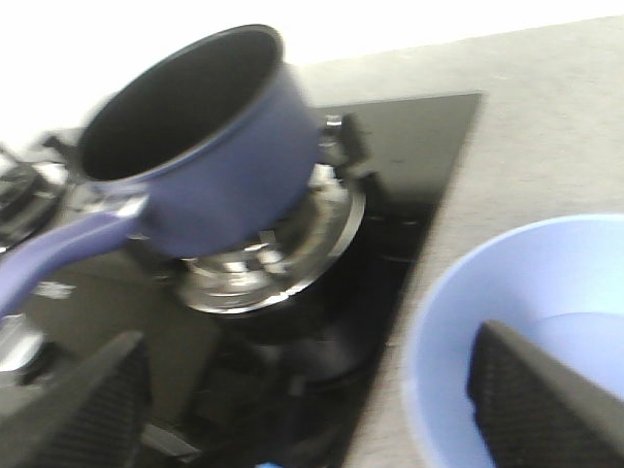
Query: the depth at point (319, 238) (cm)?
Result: Approximately 38.9 cm.
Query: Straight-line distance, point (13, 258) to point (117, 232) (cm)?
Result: Around 5.1 cm.
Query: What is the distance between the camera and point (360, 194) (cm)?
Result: It's about 40.5 cm away.
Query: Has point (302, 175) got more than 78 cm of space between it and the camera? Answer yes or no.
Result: No.
